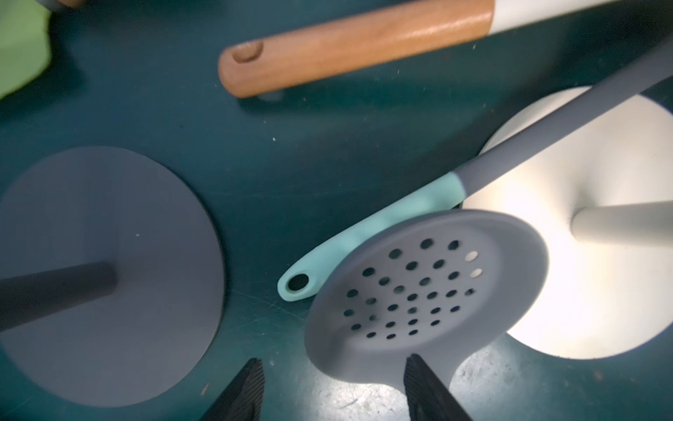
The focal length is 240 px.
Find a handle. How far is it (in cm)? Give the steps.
Position in the image: (440, 195)
Edges: (278, 293), (459, 180)
Size in the image = √((459 - 278)² + (293 - 180)²) = 213 px
Actual size ≈ 11.1 cm
Distance from the camera = focal length × actual size / size in the image = 240 × 11.1 / 213 = 12.5 cm
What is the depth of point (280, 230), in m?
0.139
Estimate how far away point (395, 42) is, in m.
0.106
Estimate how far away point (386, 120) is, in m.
0.135
